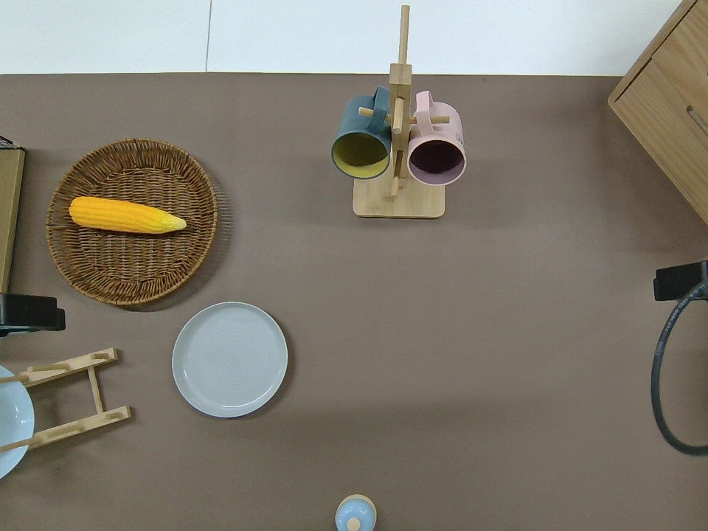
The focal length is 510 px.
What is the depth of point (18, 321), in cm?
41.7
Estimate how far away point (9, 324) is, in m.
0.41
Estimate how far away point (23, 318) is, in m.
0.42
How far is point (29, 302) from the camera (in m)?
0.43
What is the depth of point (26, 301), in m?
0.43
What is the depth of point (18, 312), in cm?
42.0
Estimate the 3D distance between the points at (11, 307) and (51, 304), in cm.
4.1
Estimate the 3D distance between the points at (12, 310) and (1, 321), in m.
0.01
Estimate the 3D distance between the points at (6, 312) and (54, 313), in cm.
4.8
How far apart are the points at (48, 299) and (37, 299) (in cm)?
1.0
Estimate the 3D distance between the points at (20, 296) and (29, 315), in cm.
1.7
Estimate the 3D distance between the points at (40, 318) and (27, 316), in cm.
2.4
